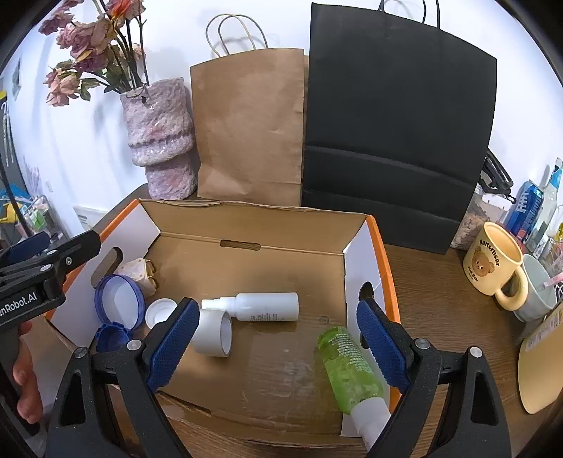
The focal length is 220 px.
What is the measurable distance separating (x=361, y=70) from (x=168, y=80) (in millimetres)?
289

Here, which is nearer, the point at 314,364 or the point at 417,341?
the point at 417,341

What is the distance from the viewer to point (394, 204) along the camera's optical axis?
265 mm

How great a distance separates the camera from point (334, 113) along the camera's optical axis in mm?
218

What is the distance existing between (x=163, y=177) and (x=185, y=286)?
228 mm

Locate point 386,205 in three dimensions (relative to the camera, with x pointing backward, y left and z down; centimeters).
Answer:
(-27.0, -14.9, -4.6)

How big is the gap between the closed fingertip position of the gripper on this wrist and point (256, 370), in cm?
9.7

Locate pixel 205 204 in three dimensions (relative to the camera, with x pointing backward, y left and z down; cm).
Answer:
(-26.1, 9.3, -4.3)

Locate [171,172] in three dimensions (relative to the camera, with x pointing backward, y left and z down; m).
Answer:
(-0.354, 0.199, -0.124)

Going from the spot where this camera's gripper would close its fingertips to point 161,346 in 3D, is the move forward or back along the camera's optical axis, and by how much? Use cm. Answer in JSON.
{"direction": "back", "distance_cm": 6.3}

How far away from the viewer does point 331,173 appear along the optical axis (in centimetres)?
26.7

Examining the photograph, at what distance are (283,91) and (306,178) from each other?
0.436 ft

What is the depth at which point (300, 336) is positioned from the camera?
0.198 meters

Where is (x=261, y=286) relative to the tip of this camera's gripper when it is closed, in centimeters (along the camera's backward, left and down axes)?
(-11.6, 2.1, 1.9)

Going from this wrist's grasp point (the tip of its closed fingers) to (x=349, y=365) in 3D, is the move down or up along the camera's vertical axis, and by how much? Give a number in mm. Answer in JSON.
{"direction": "down", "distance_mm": 51}

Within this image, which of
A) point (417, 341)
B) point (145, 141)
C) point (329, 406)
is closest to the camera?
point (417, 341)

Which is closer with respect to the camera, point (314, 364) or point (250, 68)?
point (314, 364)

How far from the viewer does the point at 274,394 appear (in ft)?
0.507

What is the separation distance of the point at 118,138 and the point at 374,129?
0.624 meters

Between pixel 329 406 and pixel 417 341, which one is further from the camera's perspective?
pixel 329 406

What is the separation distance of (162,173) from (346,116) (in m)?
0.324

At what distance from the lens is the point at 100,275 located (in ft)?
0.651

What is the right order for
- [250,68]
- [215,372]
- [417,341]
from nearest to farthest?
[417,341], [215,372], [250,68]

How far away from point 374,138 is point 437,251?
0.205 m

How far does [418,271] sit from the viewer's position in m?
0.259

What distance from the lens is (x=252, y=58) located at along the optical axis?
232mm

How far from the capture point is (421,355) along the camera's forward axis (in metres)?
0.059
